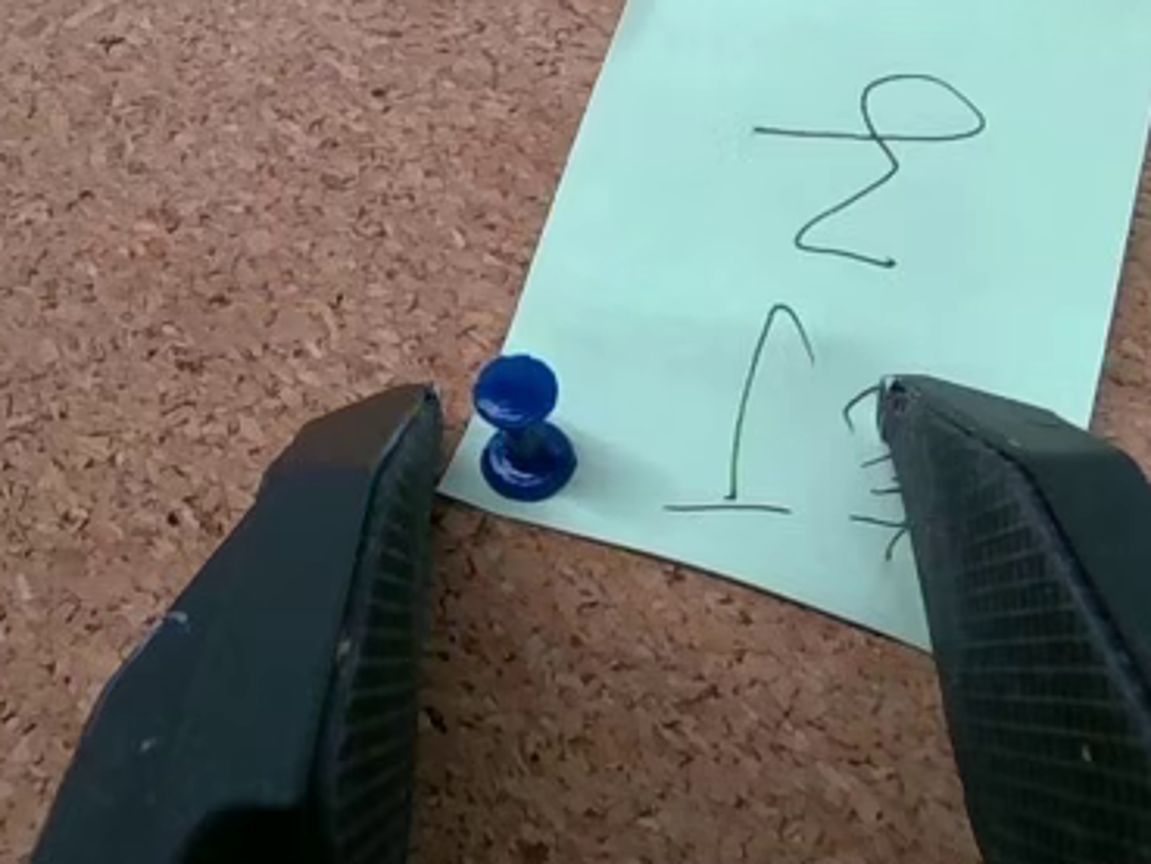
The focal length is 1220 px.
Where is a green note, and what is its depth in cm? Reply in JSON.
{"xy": [856, 163], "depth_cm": 12.2}
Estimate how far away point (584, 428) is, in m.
0.105
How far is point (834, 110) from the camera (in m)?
0.123
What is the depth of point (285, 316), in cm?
11.4
